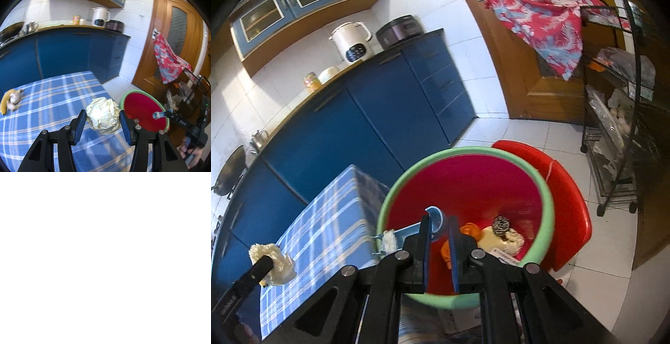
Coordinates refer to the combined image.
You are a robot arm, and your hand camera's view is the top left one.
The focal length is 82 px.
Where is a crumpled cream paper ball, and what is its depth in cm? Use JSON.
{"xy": [104, 114], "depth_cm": 10.0}
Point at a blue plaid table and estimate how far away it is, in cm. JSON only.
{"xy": [52, 92], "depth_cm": 26.3}
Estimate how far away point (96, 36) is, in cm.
66.1
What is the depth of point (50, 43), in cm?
39.7
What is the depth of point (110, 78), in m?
1.361
